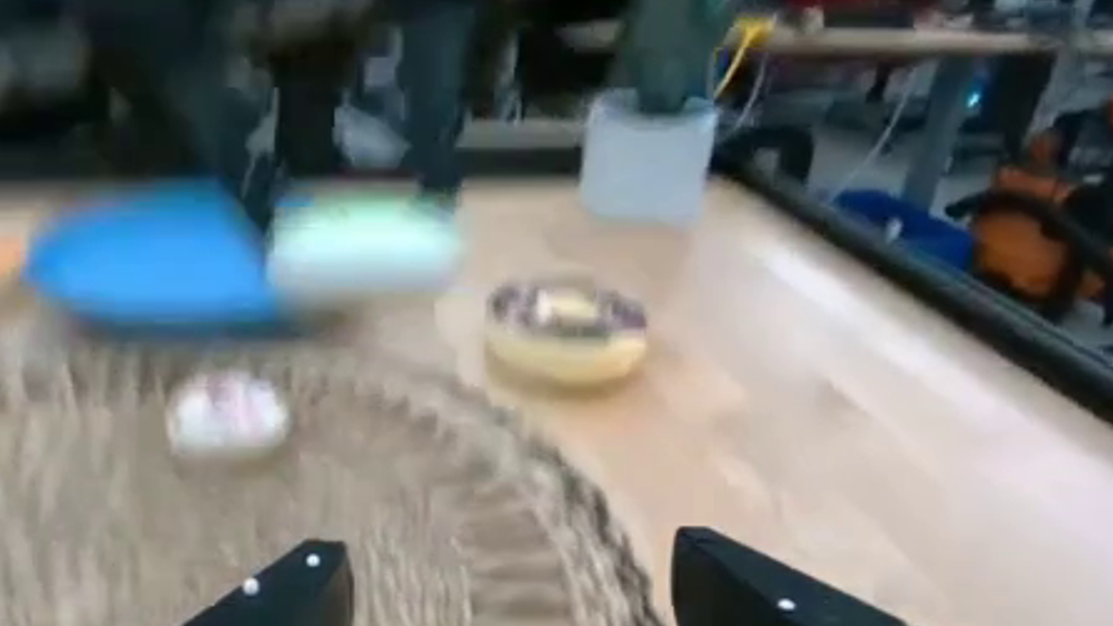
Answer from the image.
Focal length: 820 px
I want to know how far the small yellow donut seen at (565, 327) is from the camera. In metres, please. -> Maybe 0.392 m.
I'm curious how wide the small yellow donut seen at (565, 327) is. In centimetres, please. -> Approximately 7.7 cm.
